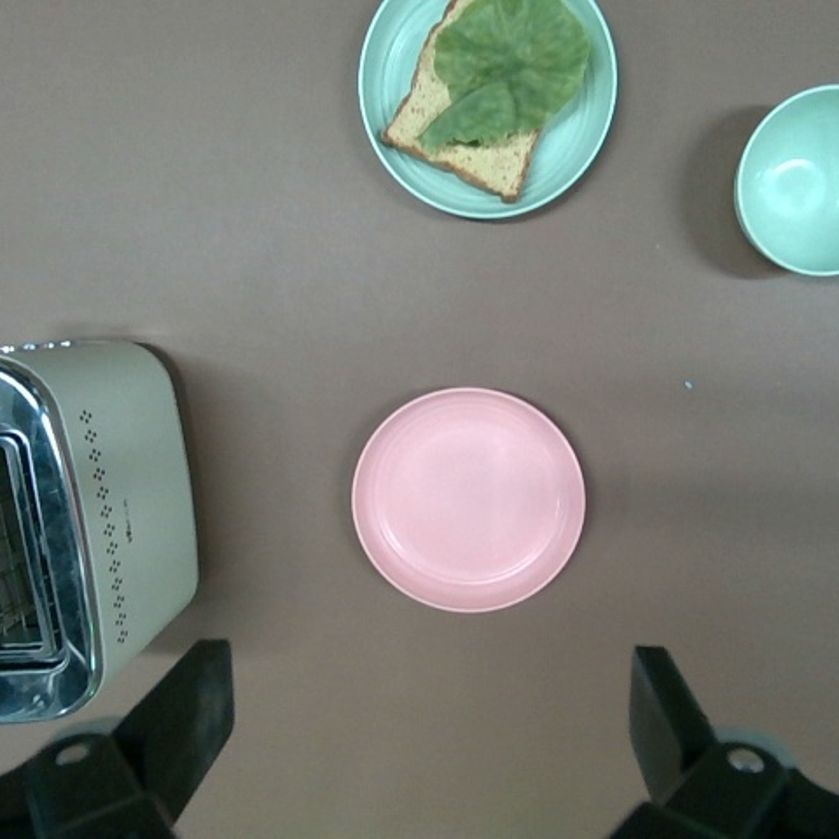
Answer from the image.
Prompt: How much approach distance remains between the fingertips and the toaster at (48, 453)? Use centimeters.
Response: roughly 26.1 cm

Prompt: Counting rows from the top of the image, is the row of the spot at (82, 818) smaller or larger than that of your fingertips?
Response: larger

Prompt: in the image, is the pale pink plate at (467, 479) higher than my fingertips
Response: yes

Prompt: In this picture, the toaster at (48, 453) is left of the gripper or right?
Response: left

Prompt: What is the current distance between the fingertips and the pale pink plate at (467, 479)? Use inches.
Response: roughly 16.9 in

